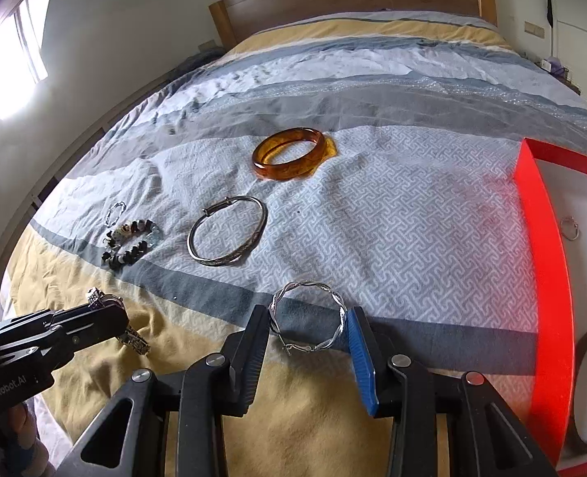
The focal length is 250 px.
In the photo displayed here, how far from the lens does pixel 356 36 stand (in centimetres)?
78.2

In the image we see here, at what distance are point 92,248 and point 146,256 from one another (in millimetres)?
136

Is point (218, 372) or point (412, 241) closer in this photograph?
point (218, 372)

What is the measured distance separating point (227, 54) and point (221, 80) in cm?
75.4

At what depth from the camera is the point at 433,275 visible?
0.118m

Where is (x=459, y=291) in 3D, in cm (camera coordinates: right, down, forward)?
(8.5, 2.7, 10.8)

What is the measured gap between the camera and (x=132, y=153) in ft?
1.456

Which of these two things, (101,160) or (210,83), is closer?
(101,160)

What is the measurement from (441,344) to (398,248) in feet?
0.197

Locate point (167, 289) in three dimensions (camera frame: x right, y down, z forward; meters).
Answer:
(-0.095, 0.037, 0.171)

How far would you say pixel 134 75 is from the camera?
1.243m

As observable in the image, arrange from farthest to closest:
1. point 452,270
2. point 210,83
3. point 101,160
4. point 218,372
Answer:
point 210,83
point 101,160
point 452,270
point 218,372

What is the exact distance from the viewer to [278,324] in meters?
0.130

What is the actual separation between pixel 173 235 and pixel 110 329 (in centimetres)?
10.9

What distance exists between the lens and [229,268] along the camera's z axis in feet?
0.553

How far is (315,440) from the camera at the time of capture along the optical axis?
3.38 inches

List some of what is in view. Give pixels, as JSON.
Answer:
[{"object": "red tray", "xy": [544, 256]}, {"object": "twisted silver hoop", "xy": [315, 317]}]

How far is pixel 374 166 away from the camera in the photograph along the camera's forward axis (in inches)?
7.37
